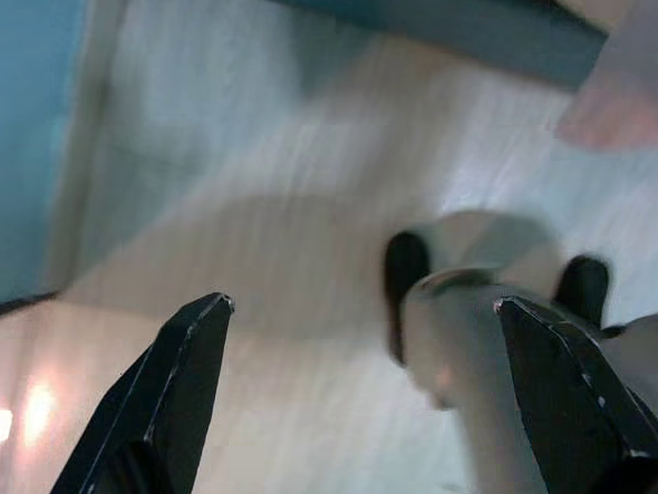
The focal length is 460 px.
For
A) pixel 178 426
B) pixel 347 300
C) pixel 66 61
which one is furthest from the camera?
pixel 347 300

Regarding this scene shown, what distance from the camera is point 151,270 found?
67.0 centimetres

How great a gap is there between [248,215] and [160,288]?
0.562 ft

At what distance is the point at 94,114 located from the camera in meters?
0.551

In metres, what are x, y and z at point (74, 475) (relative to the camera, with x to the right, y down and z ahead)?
(-0.034, 0.031, 0.062)

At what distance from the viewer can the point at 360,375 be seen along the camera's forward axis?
0.669 m

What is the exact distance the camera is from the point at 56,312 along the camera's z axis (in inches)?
26.89

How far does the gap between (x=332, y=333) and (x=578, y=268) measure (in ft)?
1.156

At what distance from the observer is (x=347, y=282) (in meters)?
0.642

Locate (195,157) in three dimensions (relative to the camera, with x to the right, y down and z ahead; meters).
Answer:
(-0.186, -0.124, 0.640)

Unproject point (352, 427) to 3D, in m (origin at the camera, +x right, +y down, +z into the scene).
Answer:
(0.036, 0.271, 0.681)

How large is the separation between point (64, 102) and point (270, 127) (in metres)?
0.240

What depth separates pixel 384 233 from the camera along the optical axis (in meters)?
0.632

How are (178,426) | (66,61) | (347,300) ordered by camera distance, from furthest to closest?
1. (347,300)
2. (66,61)
3. (178,426)

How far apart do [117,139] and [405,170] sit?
0.383 metres

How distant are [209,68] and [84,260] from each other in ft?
1.059

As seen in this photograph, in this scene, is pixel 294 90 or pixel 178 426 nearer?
pixel 178 426

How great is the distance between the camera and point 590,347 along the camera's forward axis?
82 mm

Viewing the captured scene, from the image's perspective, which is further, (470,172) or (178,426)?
(470,172)

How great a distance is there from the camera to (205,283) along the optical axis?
666mm

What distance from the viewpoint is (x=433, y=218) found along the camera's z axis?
2.051 feet

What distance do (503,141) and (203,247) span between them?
44.2cm

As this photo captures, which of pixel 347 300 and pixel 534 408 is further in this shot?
pixel 347 300
